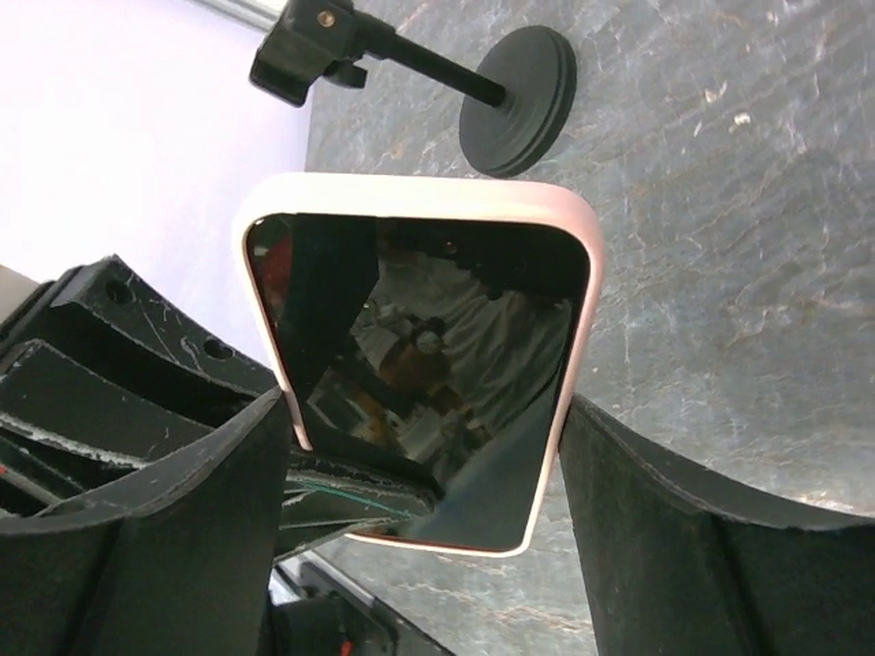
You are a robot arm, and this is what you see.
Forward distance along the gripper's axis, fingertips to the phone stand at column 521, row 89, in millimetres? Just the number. 302
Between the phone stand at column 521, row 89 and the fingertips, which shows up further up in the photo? the phone stand at column 521, row 89
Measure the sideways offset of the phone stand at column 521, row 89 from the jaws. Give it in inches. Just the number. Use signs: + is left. -2.6
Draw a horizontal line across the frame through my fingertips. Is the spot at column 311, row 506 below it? yes
